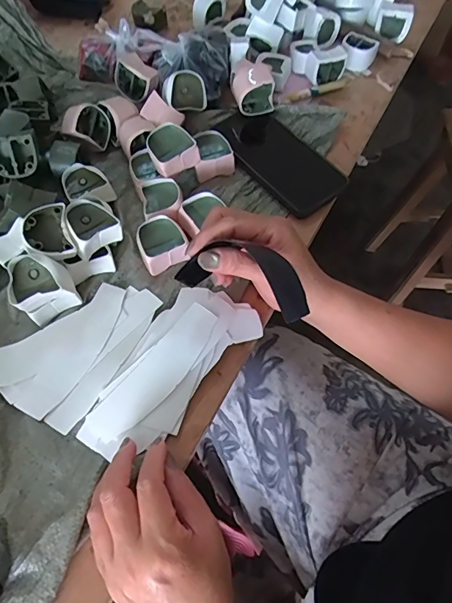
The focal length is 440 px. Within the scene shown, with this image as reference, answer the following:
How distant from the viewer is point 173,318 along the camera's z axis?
392mm

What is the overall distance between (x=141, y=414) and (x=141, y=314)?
9.5 centimetres

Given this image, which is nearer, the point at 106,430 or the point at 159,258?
the point at 106,430

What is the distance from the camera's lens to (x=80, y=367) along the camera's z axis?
38.5 centimetres

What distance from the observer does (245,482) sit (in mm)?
563

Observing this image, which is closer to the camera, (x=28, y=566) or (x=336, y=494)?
(x=28, y=566)

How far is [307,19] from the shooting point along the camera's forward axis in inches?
23.02

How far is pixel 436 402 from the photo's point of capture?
0.41 m

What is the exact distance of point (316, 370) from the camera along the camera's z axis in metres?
0.53

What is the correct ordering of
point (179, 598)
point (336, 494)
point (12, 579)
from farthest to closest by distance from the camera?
point (336, 494) > point (12, 579) > point (179, 598)

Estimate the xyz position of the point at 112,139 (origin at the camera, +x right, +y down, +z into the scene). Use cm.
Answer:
(-13.4, -19.2, 51.7)

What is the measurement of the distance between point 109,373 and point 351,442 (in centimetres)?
27.8

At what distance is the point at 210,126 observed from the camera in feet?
1.74

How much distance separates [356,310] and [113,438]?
23.2 cm

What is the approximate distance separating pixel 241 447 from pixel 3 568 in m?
0.30

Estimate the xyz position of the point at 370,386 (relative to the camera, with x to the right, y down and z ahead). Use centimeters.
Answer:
(17.4, 10.2, 52.7)

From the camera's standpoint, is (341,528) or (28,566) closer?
(28,566)

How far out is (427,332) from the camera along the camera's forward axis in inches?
15.29

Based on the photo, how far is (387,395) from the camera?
0.52 m

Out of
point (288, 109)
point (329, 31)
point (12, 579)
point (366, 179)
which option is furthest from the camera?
point (366, 179)

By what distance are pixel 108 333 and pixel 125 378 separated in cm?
5.6

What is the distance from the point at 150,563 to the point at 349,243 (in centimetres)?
111.4

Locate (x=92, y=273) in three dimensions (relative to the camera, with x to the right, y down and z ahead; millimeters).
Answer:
(-131, -27, 428)
